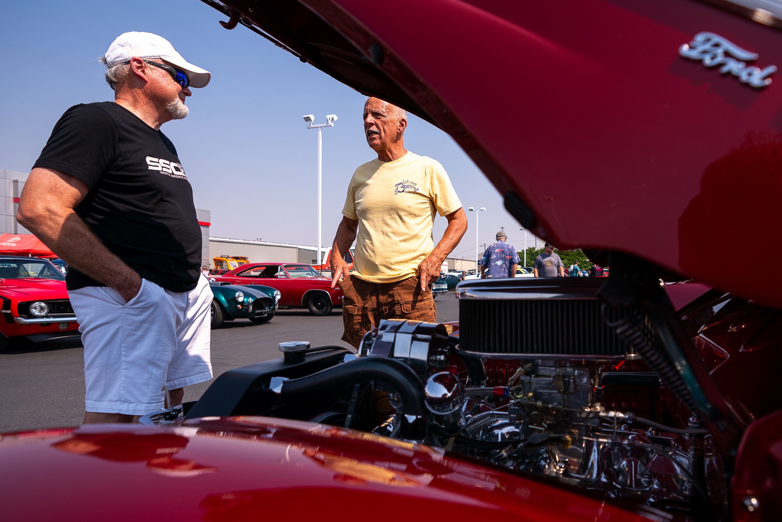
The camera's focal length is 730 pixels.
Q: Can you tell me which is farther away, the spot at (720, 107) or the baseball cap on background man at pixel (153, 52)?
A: the baseball cap on background man at pixel (153, 52)
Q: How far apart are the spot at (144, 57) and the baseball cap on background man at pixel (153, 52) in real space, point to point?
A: 0.1 feet
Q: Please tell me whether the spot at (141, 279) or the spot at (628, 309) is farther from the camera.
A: the spot at (141, 279)
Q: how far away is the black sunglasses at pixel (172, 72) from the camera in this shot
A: 6.9 feet
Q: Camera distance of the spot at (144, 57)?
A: 6.7 feet
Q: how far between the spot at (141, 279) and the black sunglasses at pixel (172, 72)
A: 2.0 feet
